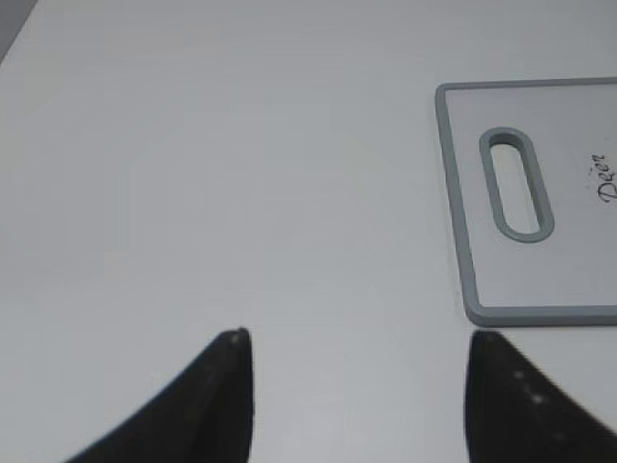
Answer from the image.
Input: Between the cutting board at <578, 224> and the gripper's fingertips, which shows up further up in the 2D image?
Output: the cutting board at <578, 224>
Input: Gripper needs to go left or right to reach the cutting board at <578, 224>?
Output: right
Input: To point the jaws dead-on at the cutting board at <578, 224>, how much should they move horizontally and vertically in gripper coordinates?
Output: right by 153 millimeters, then down by 82 millimeters
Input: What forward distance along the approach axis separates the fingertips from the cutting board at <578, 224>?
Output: 288 millimeters
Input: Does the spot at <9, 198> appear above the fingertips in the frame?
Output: yes
